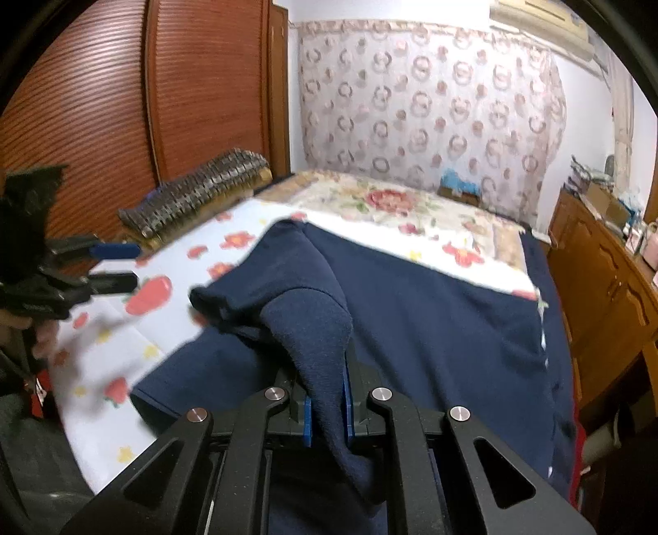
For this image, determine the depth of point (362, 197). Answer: About 119.3 centimeters.
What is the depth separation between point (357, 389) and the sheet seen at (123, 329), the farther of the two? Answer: My estimate is 12.6 centimeters.
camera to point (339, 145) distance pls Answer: Point (339, 145) sits about 198.5 centimeters away.
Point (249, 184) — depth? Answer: That's 47.9 centimeters.
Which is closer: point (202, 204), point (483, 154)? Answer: The nearer one is point (202, 204).
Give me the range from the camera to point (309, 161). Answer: Close to 221.1 centimeters.
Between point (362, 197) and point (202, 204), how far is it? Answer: Best guess: 92.3 centimeters.
